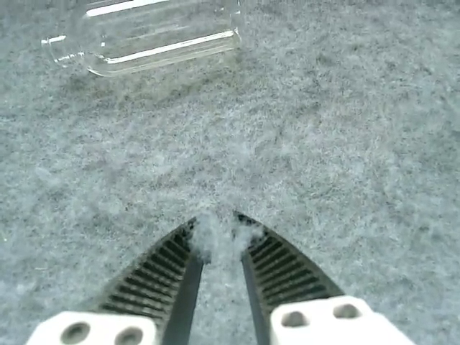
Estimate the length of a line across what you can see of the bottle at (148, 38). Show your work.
Actual size ≈ 12.8 cm
Opposite edges: (49, 38), (239, 38)
Apparent size = 239 - 49 = 190 px
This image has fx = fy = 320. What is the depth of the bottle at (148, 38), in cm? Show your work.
Distance from the camera = focal length * actual size / apparent size = 320 * 12.8 / 190 = 21.6 cm
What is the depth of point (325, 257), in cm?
16.3
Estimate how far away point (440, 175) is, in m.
0.18
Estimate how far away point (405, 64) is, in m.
0.20
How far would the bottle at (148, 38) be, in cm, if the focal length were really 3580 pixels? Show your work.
Distance from the camera = focal length * actual size / apparent size = 3580 * 12.8 / 190 = 241.2 cm
